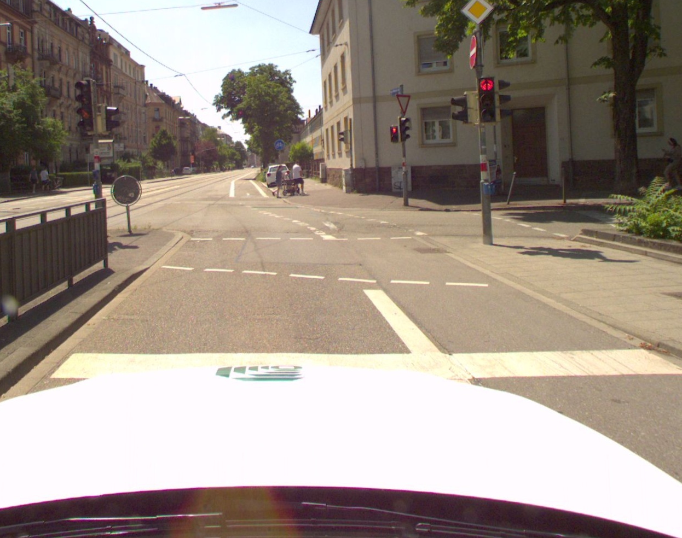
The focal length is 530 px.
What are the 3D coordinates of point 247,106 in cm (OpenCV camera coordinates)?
(-1020, -1706, 5462)

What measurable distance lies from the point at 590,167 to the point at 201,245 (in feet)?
53.1

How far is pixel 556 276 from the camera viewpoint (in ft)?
25.0

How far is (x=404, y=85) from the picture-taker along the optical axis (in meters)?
22.2

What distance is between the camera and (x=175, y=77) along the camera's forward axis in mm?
22362

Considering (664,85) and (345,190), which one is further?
(345,190)

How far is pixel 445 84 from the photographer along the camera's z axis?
2185 centimetres

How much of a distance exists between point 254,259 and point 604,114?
55.1 feet

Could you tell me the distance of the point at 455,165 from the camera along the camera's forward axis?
2238 centimetres

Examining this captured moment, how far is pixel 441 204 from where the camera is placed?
18.5 metres

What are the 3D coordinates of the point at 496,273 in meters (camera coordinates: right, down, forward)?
(2.07, 0.01, 7.97)

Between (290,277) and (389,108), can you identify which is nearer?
(290,277)

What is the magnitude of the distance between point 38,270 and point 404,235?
7978 mm

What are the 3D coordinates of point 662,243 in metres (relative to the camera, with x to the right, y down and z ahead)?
(4.56, -0.45, 8.71)

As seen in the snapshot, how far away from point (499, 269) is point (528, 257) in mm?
1048

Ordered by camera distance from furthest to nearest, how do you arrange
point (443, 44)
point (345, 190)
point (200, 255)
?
point (345, 190) > point (443, 44) > point (200, 255)

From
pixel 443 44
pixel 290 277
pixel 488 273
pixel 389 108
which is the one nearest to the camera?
pixel 290 277

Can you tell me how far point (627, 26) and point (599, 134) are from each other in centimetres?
505

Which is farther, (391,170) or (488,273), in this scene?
(391,170)

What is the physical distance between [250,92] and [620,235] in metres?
45.5

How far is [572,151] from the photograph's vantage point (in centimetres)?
2081

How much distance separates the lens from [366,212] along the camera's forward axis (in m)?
16.5

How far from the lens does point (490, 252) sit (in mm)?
9529
